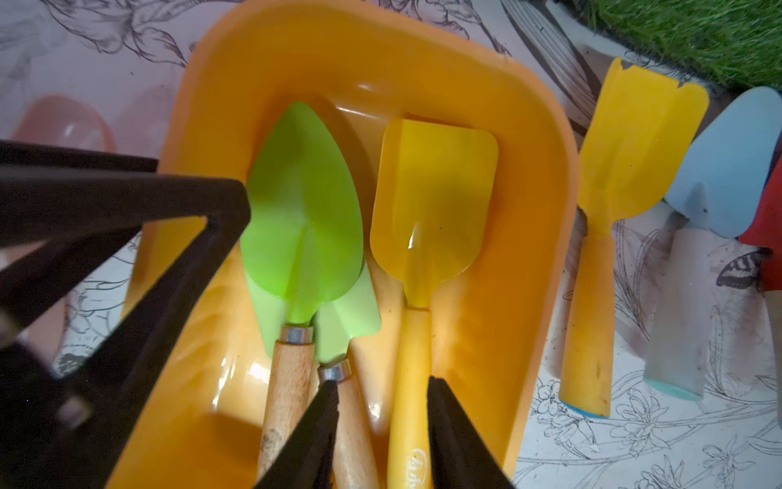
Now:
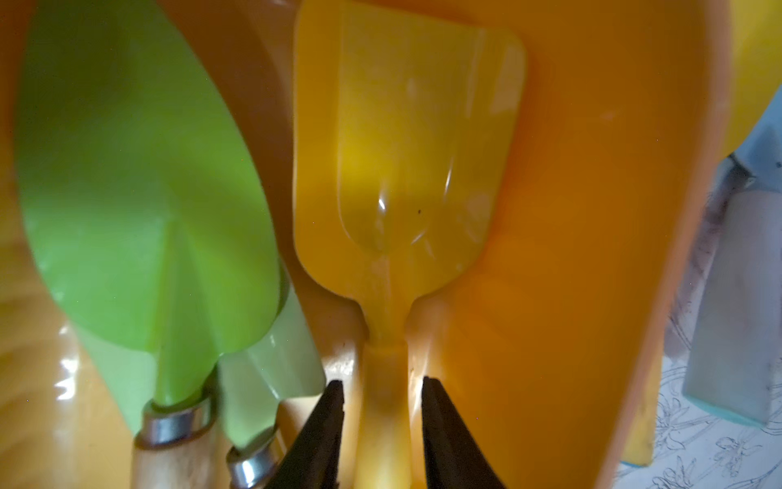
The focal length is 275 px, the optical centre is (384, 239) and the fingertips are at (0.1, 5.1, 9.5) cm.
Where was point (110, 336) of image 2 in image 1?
[267, 285]
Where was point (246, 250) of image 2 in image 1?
[345, 241]
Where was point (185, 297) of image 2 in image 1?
[310, 265]
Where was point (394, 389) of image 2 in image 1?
[424, 332]
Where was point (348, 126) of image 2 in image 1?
[402, 180]
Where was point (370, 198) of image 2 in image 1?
[411, 219]
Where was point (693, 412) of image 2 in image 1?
[673, 413]
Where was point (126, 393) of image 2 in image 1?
[266, 322]
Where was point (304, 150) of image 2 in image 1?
[381, 191]
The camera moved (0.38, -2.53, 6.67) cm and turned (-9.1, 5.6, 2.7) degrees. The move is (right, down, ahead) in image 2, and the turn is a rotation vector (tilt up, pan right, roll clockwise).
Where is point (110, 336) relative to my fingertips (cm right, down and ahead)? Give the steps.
Same point in image 1: (267, 285)
Lens distortion: small
Corrected for the turn = (267, 285) rotated by (9.1, -5.6, -2.7) degrees = (237, 248)
Disparity in x = 237 - 110 = 127 px
Pixels from centre = 237 - 384 = -147 px
Depth = (focal length * move right - pixels from centre * move ahead) / disparity = (275 * 0.38 - (-147) * 6.67) / 127 = (104.5 - (-980.49)) / 127 = 1084.99 / 127 = 8.5 cm
Right of the camera: about -8.5 cm
Down from the camera: about 2.8 cm
Offset = (right, down, depth) - fingertips = (-8.5, 2.8, 8.5) - (0.1, 5.1, 9.5) = (-8.6, -2.3, -1.0) cm
Between the fingers? no
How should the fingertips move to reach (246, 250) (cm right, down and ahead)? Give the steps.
Same point in image 1: (345, 241)
Lens distortion: small
Corrected for the turn = (345, 241) rotated by (9.1, -5.6, -2.7) degrees = (316, 199)
Disparity in x = 316 - 246 = 70 px
Pixels from centre = 316 - 384 = -68 px
Depth = (focal length * move right - pixels from centre * move ahead) / disparity = (275 * 0.38 - (-68) * 6.67) / 70 = (104.5 - (-453.56)) / 70 = 558.06 / 70 = 8.0 cm
Right of the camera = (x - centre x) * depth / focal length = (246 - 384) * 8.0 / 275 = -4.0 cm
Down from the camera = (y - centre y) * depth / focal length = (250 - 239) * 8.0 / 275 = 0.3 cm
Offset = (right, down, depth) - fingertips = (-4.0, 0.3, 8.0) - (0.1, 5.1, 9.5) = (-4.1, -4.8, -1.5) cm
Between the fingers? no
